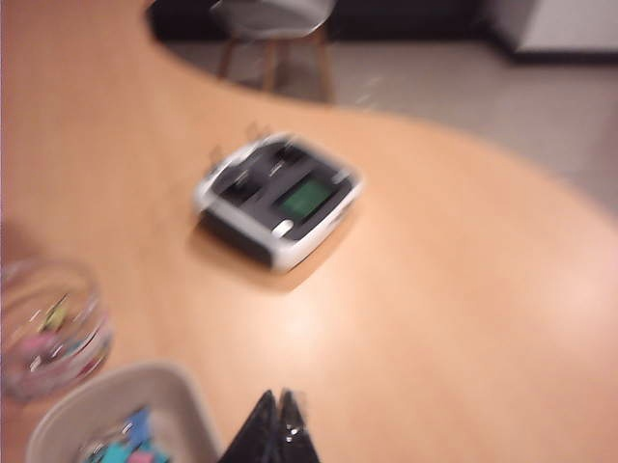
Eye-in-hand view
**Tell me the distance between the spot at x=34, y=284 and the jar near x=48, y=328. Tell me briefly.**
About 6.2 cm, straight-line.

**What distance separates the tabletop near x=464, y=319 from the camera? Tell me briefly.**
Looks like 45.1 cm.

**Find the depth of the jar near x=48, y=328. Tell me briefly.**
It's 41.2 cm away.

